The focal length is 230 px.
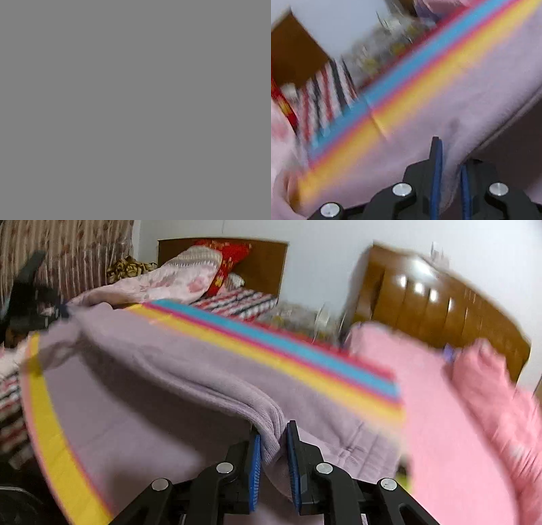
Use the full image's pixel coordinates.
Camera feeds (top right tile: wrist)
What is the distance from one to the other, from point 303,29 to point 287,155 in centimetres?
85.0

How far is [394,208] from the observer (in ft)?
0.244

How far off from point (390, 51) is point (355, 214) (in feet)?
3.887

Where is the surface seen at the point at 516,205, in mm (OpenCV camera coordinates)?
(34, 32, 66)

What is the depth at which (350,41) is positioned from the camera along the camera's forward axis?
153.0 cm

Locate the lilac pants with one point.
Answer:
(529, 64)

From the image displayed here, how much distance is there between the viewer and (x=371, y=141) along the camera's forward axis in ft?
1.296

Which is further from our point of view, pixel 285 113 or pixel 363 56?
pixel 363 56

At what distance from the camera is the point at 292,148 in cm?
91.8

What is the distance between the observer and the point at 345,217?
76 mm

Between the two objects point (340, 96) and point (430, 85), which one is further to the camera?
point (340, 96)

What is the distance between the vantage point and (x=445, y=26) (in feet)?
1.693

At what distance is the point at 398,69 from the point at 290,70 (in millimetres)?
1195

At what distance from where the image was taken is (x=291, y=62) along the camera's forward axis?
1.396 m

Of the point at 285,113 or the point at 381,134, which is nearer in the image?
the point at 381,134

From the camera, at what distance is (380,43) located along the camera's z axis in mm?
1283

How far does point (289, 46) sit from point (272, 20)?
217 mm

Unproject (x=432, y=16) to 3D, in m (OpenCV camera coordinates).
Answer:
(0.128, -0.513, 1.217)
